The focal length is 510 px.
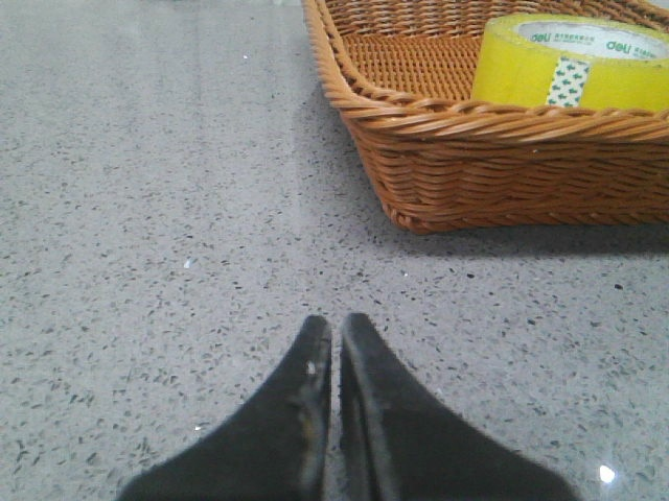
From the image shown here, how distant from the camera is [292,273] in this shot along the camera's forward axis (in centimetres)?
20.4

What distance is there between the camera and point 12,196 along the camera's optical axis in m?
0.241

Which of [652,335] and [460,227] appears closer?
[652,335]

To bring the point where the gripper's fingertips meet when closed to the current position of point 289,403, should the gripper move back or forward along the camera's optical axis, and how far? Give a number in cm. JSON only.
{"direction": "back", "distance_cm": 4.4}

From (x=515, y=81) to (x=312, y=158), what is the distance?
112 millimetres

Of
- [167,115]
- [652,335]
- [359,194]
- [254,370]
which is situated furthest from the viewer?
[167,115]

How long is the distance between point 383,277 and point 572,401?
0.255ft

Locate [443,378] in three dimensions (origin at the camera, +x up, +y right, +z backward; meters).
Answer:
(-0.048, 0.035, -0.166)

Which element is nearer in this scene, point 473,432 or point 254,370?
point 473,432

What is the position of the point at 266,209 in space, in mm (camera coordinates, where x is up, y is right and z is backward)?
(10, -33, -242)

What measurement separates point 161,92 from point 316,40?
0.161m

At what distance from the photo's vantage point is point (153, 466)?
0.454 feet

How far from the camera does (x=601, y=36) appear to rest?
30.7 cm

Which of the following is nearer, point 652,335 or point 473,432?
point 473,432

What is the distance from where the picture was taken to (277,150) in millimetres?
291

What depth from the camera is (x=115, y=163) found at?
0.271 meters

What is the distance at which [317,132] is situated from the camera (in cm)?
31.4

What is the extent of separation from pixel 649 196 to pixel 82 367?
22.6 centimetres

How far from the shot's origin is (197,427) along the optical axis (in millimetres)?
148

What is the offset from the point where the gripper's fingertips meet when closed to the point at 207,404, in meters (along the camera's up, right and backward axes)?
(-0.019, -0.038, -0.038)

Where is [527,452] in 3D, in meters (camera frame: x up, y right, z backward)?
(-0.063, 0.054, -0.147)

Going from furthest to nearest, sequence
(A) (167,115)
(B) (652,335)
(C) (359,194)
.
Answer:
1. (A) (167,115)
2. (C) (359,194)
3. (B) (652,335)

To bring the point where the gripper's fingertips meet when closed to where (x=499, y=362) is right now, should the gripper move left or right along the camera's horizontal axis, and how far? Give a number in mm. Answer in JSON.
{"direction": "right", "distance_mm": 55}

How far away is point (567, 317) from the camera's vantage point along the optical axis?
0.191m

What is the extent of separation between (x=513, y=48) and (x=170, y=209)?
183 mm

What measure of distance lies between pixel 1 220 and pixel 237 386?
14.2cm

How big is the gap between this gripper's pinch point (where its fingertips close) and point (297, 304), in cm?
7.6
